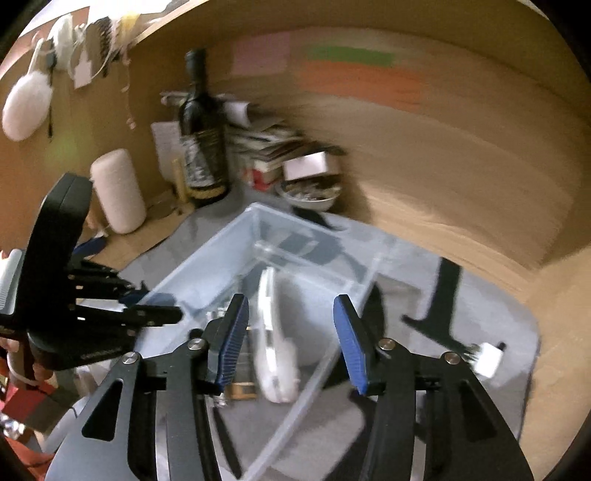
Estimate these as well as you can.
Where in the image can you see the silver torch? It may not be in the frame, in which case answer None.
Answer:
None
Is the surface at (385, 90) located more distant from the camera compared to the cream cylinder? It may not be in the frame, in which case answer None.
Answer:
no
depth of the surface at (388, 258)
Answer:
31.1 cm
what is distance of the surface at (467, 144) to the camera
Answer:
23.2 cm
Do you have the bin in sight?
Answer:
yes
